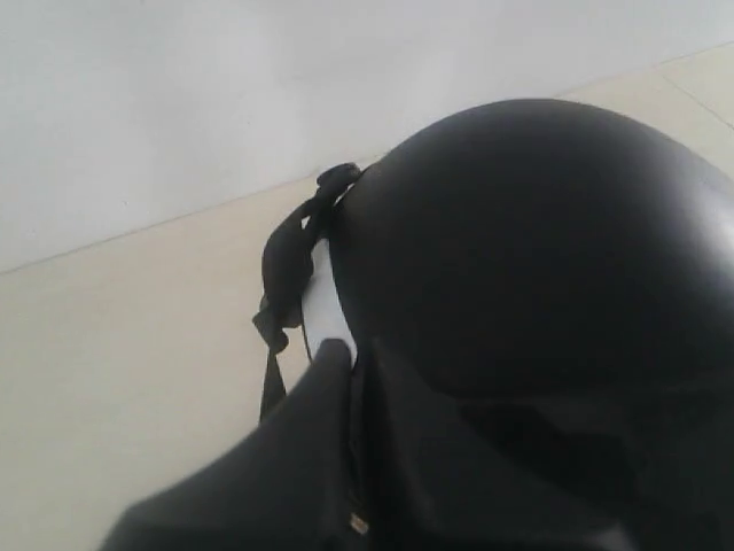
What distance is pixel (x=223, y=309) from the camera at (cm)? It's 60.6 cm away.
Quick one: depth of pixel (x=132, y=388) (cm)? It's 54.8 cm away.
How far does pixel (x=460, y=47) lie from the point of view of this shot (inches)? Estimated at 26.4 in.
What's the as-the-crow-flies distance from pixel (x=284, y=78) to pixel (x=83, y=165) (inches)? Roughly 8.7 in.
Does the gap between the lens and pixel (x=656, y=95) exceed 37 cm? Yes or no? Yes.
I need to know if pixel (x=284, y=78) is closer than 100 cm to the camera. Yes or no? Yes.
